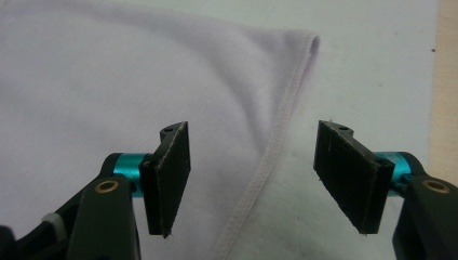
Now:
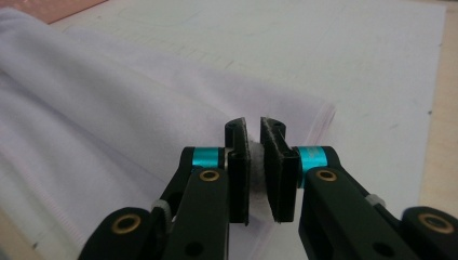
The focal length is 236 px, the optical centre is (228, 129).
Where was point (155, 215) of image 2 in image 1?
on the gripper
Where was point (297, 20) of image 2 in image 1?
[215, 17]
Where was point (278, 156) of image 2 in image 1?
on the gripper
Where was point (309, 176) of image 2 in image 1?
on the gripper
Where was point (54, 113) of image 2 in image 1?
out of view
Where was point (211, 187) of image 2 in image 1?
on the gripper
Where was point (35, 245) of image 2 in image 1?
out of view
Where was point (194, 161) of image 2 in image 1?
on the gripper
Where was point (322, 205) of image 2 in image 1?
on the gripper
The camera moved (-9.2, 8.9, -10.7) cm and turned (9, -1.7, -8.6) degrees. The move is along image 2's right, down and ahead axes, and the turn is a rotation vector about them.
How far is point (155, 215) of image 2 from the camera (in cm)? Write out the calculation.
Match in image 1: it moves with the camera, so can't triangulate
Depth ≈ 5.7 cm
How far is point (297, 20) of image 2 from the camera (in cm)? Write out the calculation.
Match in image 1: (215, 17)
Lens distortion: small
With the camera's turn undone = (215, 17) rotated by (-9, 1.7, 8.6) degrees = (236, 59)
Disparity in x = 236 - 297 = -61 px
Pixels from centre = 236 - 228 = 8 px
Depth = (focal length · move right - pixels from centre · move ahead) / disparity = (236 · (-9.2) - 8 · (-10.7)) / (-61) = (-2171.2 - (-85.6)) / (-61) = -2085.6 / (-61) = 34.2 cm
